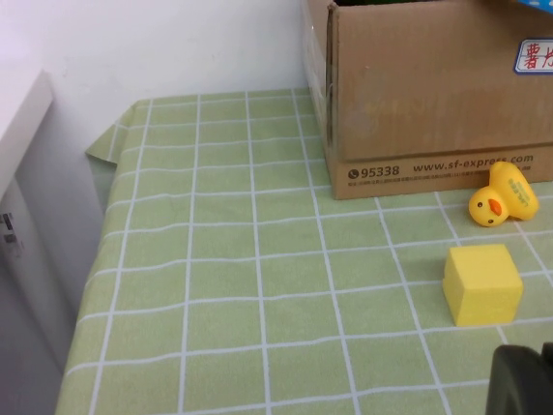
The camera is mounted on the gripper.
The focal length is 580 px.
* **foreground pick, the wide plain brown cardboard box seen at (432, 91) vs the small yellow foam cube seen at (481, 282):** the small yellow foam cube
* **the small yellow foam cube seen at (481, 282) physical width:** 5 cm
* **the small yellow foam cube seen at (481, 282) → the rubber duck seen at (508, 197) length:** 10 cm
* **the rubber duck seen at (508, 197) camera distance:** 43 cm
